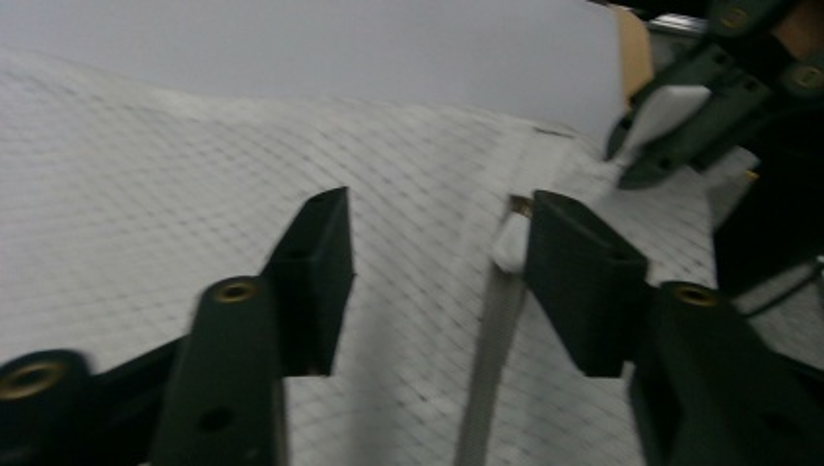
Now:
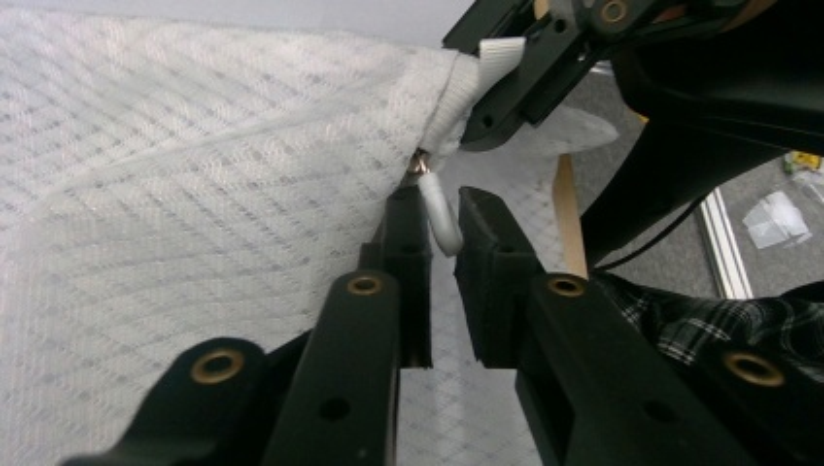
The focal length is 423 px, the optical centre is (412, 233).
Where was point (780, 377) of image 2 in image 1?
on the gripper
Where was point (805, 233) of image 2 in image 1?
out of view
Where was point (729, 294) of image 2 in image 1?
out of view
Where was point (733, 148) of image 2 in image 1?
out of view
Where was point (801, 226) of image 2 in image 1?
out of view
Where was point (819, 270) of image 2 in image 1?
out of view
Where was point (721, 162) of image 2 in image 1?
out of view
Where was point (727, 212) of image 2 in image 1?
out of view
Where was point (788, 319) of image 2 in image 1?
out of view
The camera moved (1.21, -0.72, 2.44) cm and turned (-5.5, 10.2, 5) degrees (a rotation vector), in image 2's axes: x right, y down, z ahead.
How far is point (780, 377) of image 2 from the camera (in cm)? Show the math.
Match in image 1: it moves with the camera, so can't triangulate
Estimated depth ~ 5.5 cm
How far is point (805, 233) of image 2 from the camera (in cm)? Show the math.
Match in image 1: out of view, so can't triangulate
Estimated depth ~ 123.9 cm
